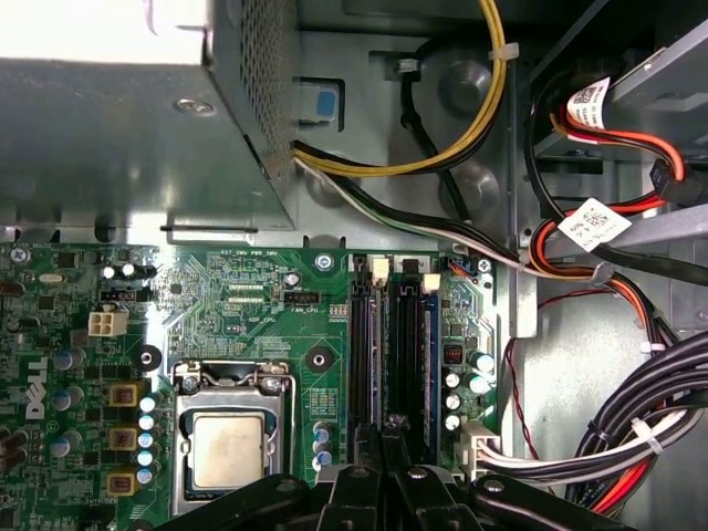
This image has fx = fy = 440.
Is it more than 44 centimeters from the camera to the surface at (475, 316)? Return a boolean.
False
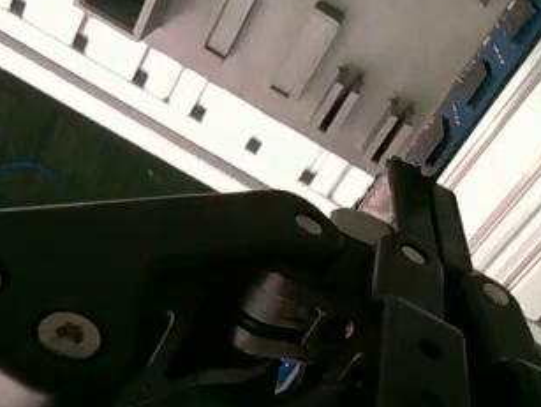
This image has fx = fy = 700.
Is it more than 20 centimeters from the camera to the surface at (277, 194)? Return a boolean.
False
